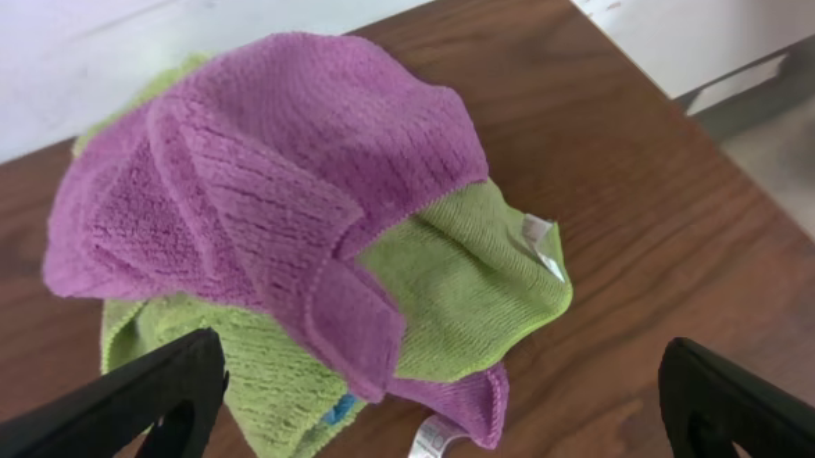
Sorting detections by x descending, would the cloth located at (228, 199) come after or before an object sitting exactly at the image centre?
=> after
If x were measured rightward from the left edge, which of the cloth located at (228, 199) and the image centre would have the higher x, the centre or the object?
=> the centre
